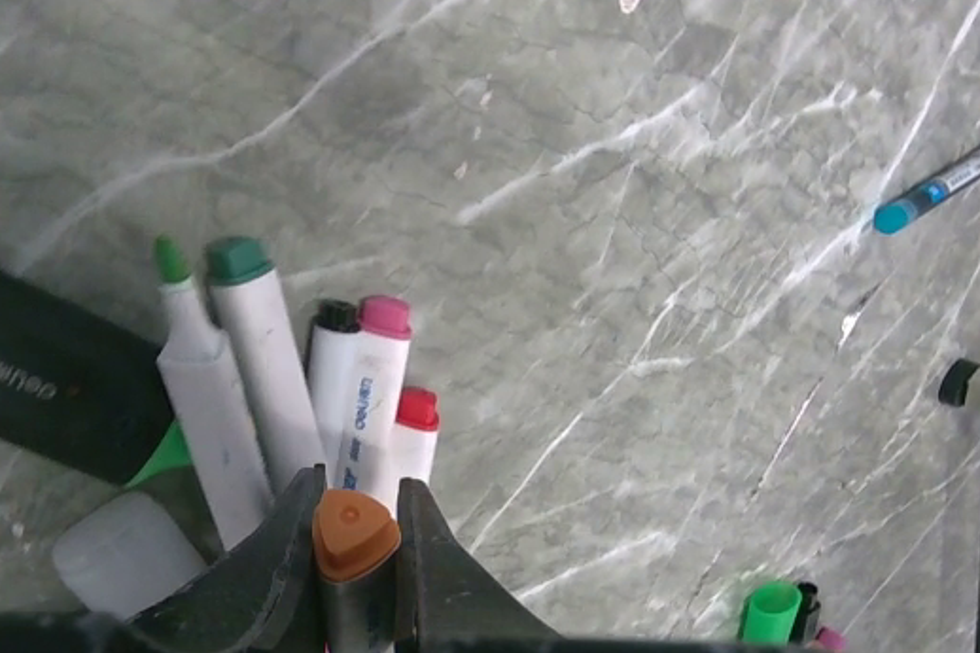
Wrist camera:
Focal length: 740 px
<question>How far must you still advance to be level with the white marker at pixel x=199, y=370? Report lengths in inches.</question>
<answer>0.3 in</answer>
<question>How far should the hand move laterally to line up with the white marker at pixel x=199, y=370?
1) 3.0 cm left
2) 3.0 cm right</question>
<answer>1</answer>
